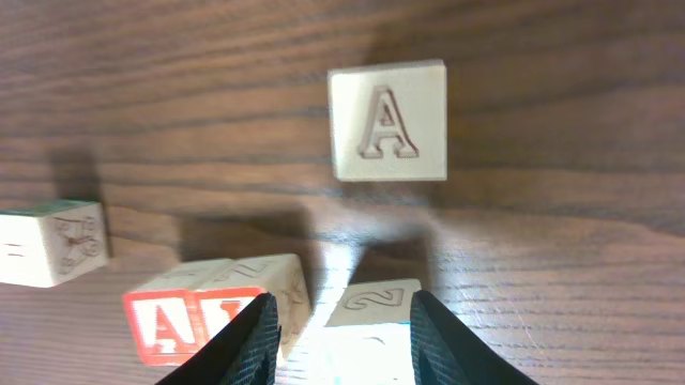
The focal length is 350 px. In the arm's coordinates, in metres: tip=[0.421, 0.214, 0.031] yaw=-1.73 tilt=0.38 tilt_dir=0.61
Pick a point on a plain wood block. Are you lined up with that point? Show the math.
Plain wood block: at (389, 96)
Where the gripper would land: (367, 267)
Gap right in the image ≈ 0.012 m
Gap up in the image ≈ 0.060 m
Image right, in the arm's axes = (cos(yaw), sin(yaw)) = (cos(-1.73), sin(-1.73)) = (-0.159, -0.987)
Image up, in the arm's axes = (-sin(yaw), cos(yaw)) = (0.987, -0.159)
Move = gap right × image right + gap up × image up = 0.012 × (-0.159, -0.987) + 0.060 × (0.987, -0.159) = (0.057, -0.021) m
Goal = tip + move = (0.421, 0.214) + (0.057, -0.021) = (0.478, 0.193) m
Length of the move = √(0.057² + (-0.021)²) = 0.061 m
Lined up (within 0.02 m)? 0.061 ≥ 0.02, so no
